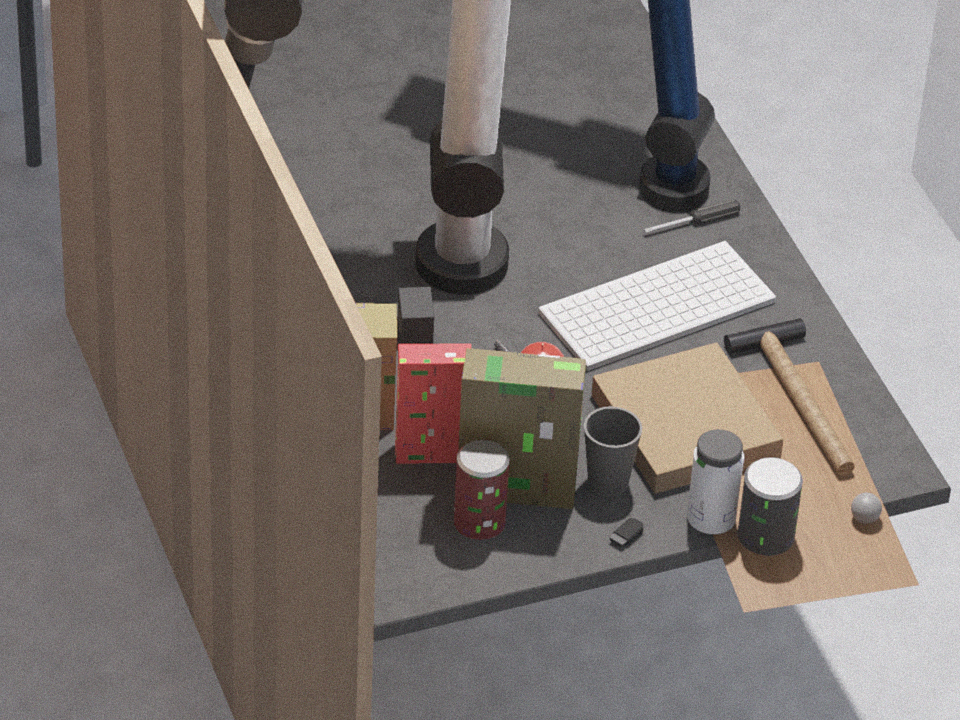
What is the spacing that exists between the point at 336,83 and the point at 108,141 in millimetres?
350

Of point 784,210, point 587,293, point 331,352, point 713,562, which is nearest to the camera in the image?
point 331,352

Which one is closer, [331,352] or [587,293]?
[331,352]

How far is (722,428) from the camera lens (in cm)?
480.6

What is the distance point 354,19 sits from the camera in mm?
5466

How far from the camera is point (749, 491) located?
15.192 ft

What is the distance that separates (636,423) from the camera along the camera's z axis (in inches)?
185.89

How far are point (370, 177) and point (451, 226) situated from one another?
26.1 cm

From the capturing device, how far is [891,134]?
6470mm

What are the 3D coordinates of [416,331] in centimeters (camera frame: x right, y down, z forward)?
(-8.5, -3.8, 493.2)

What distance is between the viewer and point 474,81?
15.767ft

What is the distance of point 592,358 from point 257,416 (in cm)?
45.8

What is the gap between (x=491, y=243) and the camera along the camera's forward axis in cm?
505.8

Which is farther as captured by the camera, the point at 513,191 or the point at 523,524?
the point at 513,191

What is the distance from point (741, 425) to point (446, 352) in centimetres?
41.7

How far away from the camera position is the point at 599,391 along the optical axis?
191.40 inches

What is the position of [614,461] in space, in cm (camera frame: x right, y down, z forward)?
(17.2, 13.0, 470.1)
